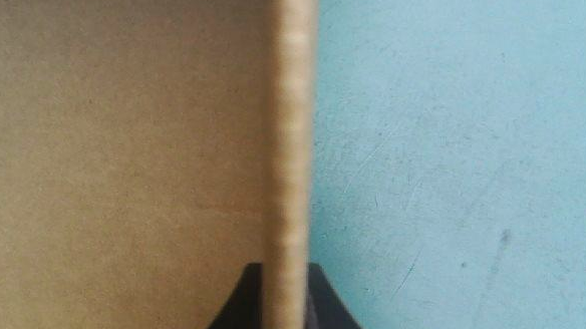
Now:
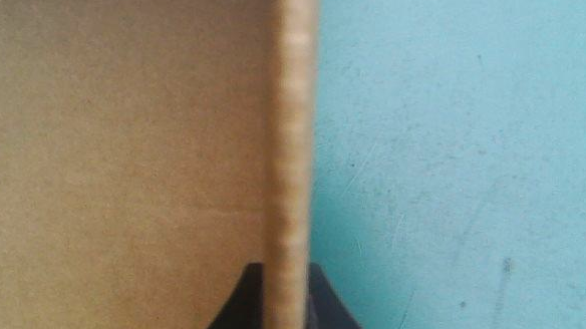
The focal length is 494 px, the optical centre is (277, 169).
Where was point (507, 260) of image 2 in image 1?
[505, 231]
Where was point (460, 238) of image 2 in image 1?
[467, 208]
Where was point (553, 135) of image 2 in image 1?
[559, 130]
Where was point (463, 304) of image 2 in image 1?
[462, 265]
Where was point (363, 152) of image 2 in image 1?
[390, 124]
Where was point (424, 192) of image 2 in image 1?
[441, 165]
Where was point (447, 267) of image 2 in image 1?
[452, 232]
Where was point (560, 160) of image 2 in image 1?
[562, 152]
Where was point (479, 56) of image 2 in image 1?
[503, 54]
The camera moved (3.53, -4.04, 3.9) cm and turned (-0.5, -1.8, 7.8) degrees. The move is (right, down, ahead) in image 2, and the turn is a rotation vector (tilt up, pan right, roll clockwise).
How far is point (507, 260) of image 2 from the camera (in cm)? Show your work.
Match in image 1: (505, 231)
Lens distortion: small
With the camera's turn undone = (505, 231) rotated by (0.5, 1.8, -7.8) degrees = (530, 195)
Parallax in y = 195 - 260 = -65 px
Pixels from centre = 195 - 169 = 26 px
Depth = (focal length · move down - pixels from centre · move ahead) / parallax = (494 · (-4.04) - 26 · 3.9) / (-65) = (-1995.76 - 101.4) / (-65) = -2097.16 / (-65) = 32.3 cm
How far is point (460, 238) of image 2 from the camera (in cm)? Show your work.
Match in image 1: (467, 208)
Lens distortion: small
With the camera's turn undone = (467, 208) rotated by (0.5, 1.8, -7.8) degrees = (488, 177)
Parallax in y = 177 - 238 = -61 px
Pixels from centre = 177 - 169 = 8 px
Depth = (focal length · move down - pixels from centre · move ahead) / parallax = (494 · (-4.04) - 8 · 3.9) / (-61) = (-1995.76 - 31.2) / (-61) = -2026.96 / (-61) = 33.2 cm
